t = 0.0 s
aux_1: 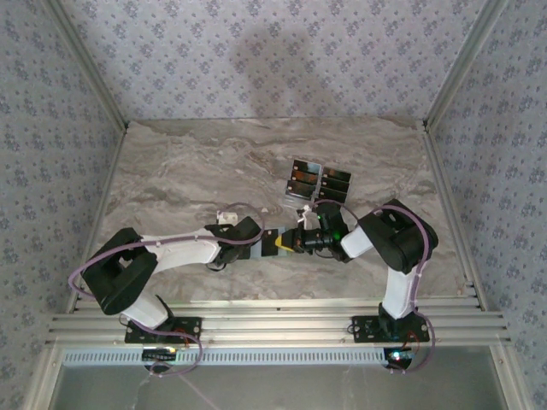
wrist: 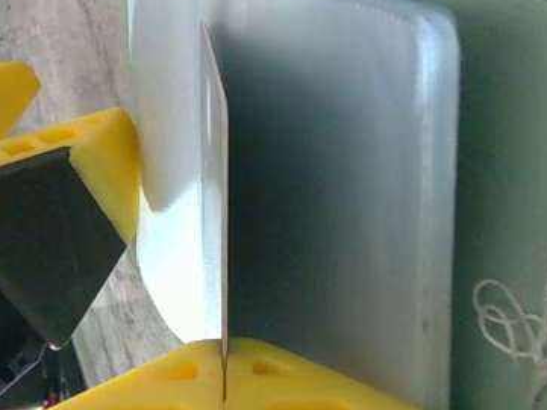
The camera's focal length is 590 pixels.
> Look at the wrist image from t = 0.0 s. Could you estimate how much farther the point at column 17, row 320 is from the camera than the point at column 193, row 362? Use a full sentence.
Taking the point at column 193, row 362 as the reference, the point at column 17, row 320 is farther away by 7.9cm.
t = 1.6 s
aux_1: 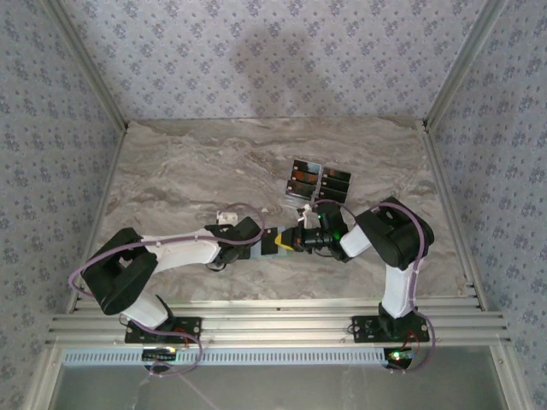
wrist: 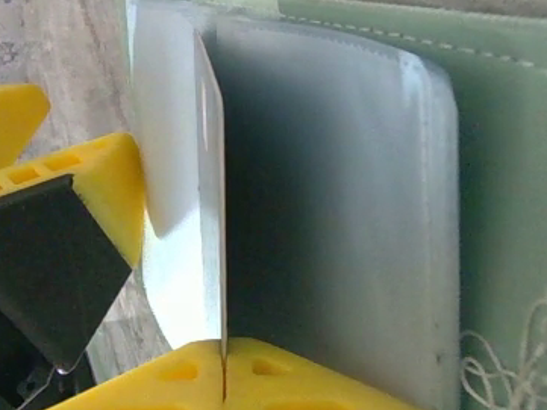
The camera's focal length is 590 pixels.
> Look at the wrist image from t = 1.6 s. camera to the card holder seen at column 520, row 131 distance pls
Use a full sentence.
The camera depth at the card holder seen at column 520, row 131 is 6.1cm.
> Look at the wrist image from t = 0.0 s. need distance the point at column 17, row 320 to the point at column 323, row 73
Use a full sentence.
A string stretched from the point at column 17, row 320 to the point at column 323, row 73 would measure 12.4cm.
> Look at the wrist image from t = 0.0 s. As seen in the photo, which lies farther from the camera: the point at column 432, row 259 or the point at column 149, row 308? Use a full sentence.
Of the pair the point at column 432, row 259 and the point at column 149, row 308, the one farther out is the point at column 149, row 308.
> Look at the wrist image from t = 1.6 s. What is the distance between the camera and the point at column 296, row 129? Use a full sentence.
The distance between the lens and the point at column 296, row 129 is 9.3cm.
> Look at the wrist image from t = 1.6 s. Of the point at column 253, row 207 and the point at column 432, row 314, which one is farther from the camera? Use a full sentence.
Between the point at column 432, row 314 and the point at column 253, row 207, the one lying at greater depth is the point at column 253, row 207.
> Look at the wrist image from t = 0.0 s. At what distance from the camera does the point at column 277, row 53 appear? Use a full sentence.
The estimated depth of the point at column 277, row 53 from the camera is 9.4cm.
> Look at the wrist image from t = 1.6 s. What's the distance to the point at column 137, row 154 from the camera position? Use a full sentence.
The picture puts the point at column 137, row 154 at a depth of 18.1cm.
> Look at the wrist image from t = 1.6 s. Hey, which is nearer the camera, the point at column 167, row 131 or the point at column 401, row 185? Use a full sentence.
In the comparison between the point at column 167, row 131 and the point at column 401, row 185, the closer to the camera is the point at column 401, row 185.
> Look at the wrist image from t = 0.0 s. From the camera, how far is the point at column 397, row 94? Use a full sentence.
The depth of the point at column 397, row 94 is 7.1cm.
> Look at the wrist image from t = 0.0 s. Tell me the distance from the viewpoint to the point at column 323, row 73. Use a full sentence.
Looking through the camera, the point at column 323, row 73 is about 8.4cm away.
